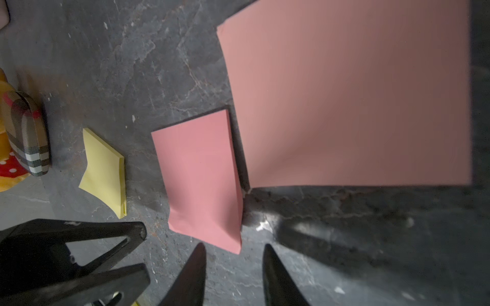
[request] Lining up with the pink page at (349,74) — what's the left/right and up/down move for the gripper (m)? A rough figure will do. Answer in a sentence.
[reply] Lining up the fingers on the pink page at (349,74) means moving them 0.04m to the right and 0.08m up.
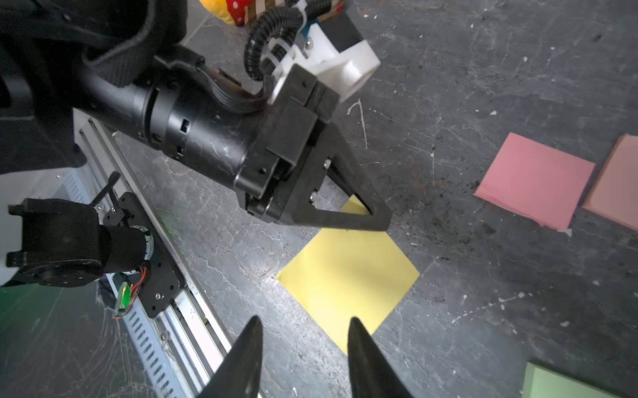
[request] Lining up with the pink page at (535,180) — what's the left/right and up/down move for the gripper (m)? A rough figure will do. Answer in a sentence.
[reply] Lining up the fingers on the pink page at (535,180) means moving them 0.23m to the right and 0.00m up.
